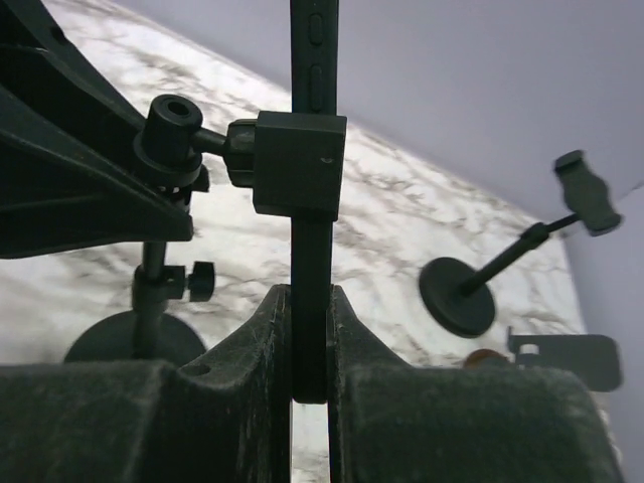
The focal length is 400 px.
<question>Camera-wise, the surface at x=458, y=208 or the surface at x=198, y=308, which is closer? Reply in plain English.</question>
<answer>Of the two, the surface at x=458, y=208 and the surface at x=198, y=308, the one nearest the camera is the surface at x=198, y=308.</answer>
<question>Looking at this photo, what's the depth of the surface at x=190, y=317? I need it in mm. Roughly is fine. Reply in plain English.</question>
<answer>Along the camera's viewing axis, the surface at x=190, y=317 is 369 mm out.</answer>
<question>Compared with the surface at x=600, y=420, is the surface at x=502, y=334 closer to the camera?</question>
<answer>no</answer>
<question>Length of the straight line joining the surface at x=458, y=208 and the surface at x=502, y=334? I need it in mm. Roughly is fine. Reply in plain English.</question>
<answer>As the crow flies, the surface at x=458, y=208 to the surface at x=502, y=334 is 220 mm.</answer>
<question>how far away is the surface at x=15, y=65 from the camera in this shot
I need it in mm. Roughly is fine. Reply in plain English.</question>
<answer>Along the camera's viewing axis, the surface at x=15, y=65 is 142 mm out.</answer>
<question>Distance from camera to the surface at x=92, y=146: does it exceed 90 mm?</question>
<answer>yes</answer>
<question>How far is the surface at x=15, y=65 to the surface at x=198, y=308? I need it in mm. Roughly is fine. Reply in plain English.</question>
<answer>The direct distance between the surface at x=15, y=65 and the surface at x=198, y=308 works out to 267 mm.</answer>
